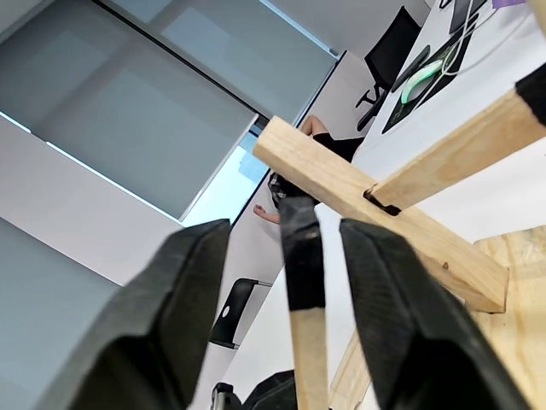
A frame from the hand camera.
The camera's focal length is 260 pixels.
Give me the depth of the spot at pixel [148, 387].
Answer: roughly 5.7 centimetres
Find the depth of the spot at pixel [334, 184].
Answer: roughly 17.7 centimetres
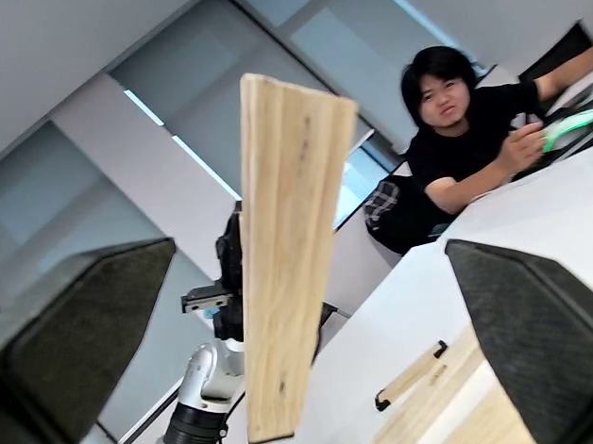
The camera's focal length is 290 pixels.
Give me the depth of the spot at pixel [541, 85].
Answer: roughly 98.2 centimetres
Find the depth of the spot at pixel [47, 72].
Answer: roughly 156.0 centimetres
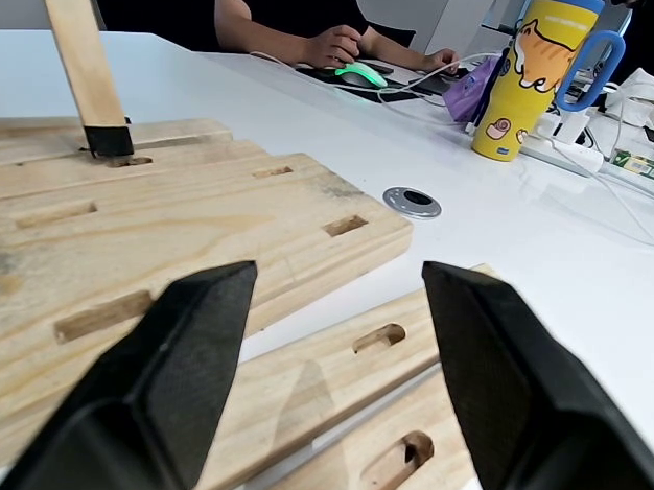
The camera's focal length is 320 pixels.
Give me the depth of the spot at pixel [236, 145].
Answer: roughly 29.2 centimetres
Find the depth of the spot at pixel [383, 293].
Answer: roughly 20.0 centimetres
